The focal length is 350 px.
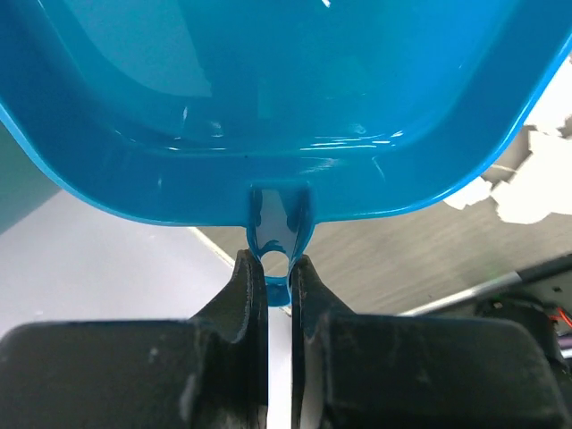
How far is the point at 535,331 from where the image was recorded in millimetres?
308

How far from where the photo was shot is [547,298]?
0.330 meters

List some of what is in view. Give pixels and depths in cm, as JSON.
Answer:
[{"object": "blue dustpan", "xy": [286, 107], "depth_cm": 10.3}]

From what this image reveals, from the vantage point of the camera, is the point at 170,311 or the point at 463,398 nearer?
the point at 463,398

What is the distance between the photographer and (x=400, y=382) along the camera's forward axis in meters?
0.030

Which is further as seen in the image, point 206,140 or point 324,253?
point 324,253

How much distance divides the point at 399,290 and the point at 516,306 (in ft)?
0.368

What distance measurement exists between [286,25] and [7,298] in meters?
0.403

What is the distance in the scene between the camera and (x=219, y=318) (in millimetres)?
78

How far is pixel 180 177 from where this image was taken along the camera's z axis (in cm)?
10.4

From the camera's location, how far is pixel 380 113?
0.334 ft

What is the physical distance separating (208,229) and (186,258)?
0.248ft

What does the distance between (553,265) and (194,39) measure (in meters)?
0.356

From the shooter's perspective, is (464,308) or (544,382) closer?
(544,382)

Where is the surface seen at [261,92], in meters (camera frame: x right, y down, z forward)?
(-0.007, -0.036, 0.101)

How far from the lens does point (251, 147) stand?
0.359ft

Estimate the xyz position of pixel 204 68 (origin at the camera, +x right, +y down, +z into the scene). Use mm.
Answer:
(-23, -41, 98)

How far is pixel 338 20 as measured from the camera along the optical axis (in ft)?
0.289
